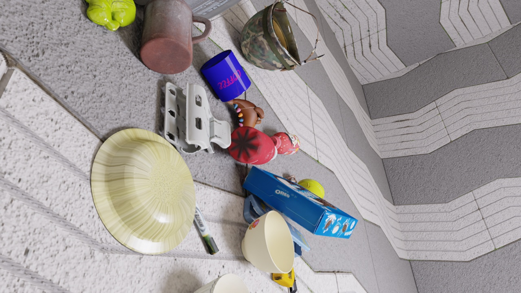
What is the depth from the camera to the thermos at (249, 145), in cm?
83.2
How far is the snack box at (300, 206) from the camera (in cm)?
84.3
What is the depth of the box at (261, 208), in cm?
82.9
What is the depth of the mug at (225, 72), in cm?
83.3
